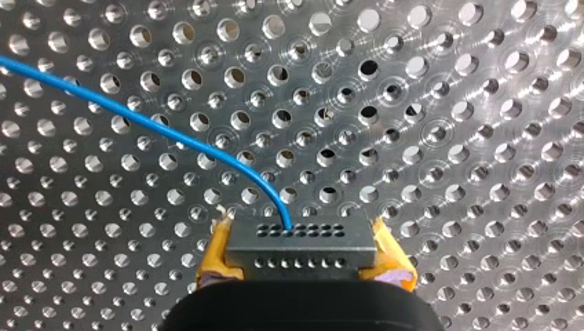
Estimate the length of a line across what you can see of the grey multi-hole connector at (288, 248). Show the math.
True size ≈ 4.1 cm
Edges: (226, 248), (375, 248)
Size in the image = 375 − 226 = 149 px
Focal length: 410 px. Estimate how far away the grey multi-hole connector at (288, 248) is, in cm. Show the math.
Depth = focal length × true size / size in the image = 410 × 4.1 / 149 = 11.3 cm
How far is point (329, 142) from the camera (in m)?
0.197
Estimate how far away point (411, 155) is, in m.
0.195
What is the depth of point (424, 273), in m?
0.224
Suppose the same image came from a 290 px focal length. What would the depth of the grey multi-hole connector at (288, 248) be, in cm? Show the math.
Depth = focal length × true size / size in the image = 290 × 4.1 / 149 = 8.0 cm
